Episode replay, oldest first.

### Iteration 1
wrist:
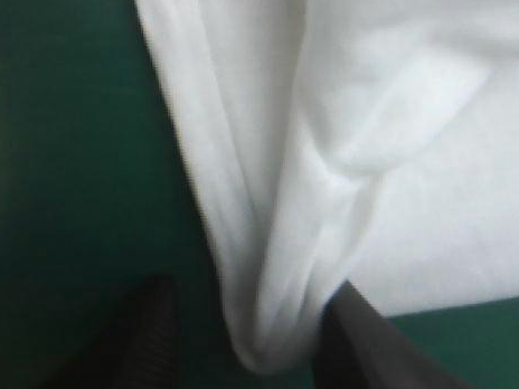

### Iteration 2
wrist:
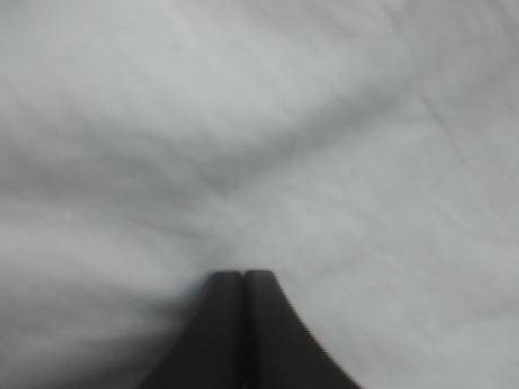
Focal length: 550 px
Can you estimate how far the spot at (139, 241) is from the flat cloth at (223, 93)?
3.6 cm
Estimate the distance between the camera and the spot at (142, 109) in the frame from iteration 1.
10.4 cm
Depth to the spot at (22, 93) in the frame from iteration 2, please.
10.0 cm
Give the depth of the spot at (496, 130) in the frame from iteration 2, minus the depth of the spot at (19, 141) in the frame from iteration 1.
5.5 cm
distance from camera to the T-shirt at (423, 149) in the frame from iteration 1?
11.3 cm
